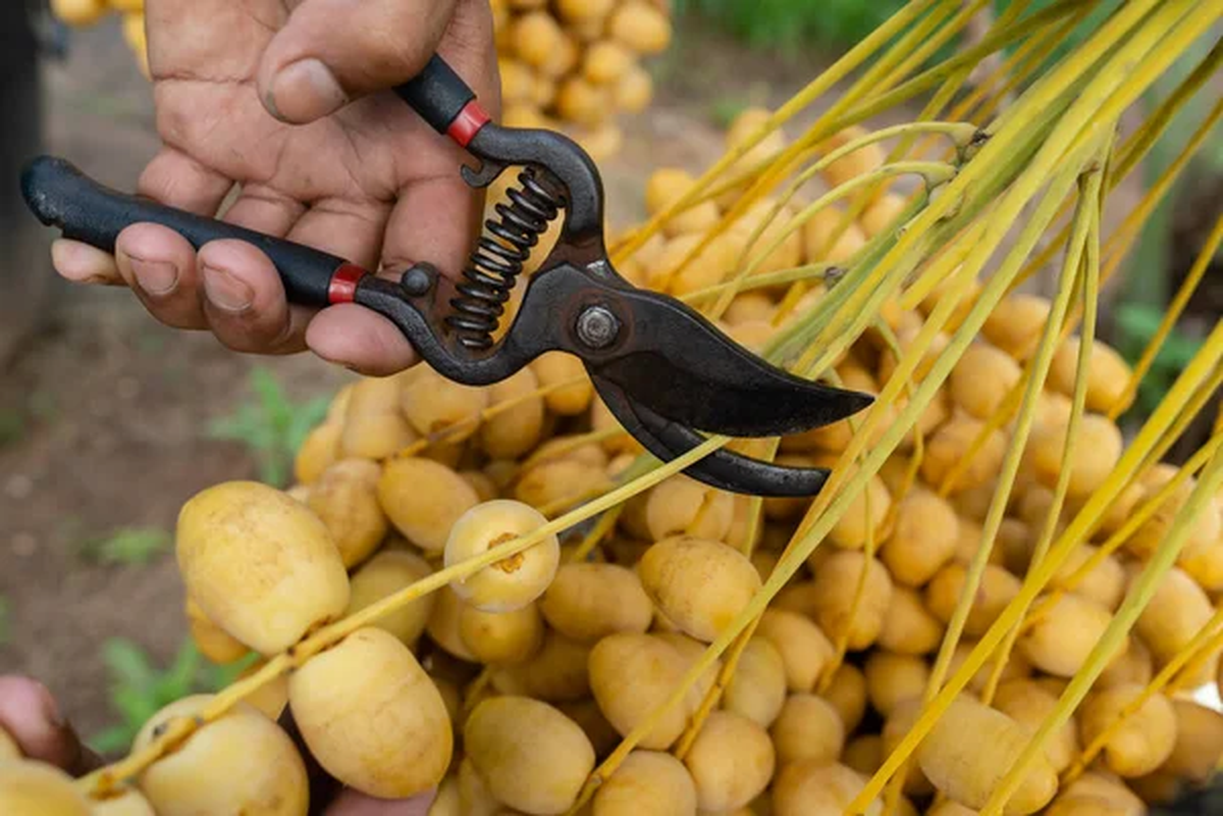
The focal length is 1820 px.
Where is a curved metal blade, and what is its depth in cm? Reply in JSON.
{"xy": [714, 376], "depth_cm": 40.0}
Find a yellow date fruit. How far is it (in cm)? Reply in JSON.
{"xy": [259, 564], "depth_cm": 36.0}
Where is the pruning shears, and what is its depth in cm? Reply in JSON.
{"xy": [555, 307], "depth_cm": 41.8}
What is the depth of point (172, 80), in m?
0.500
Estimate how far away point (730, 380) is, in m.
0.397
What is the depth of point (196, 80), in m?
0.500
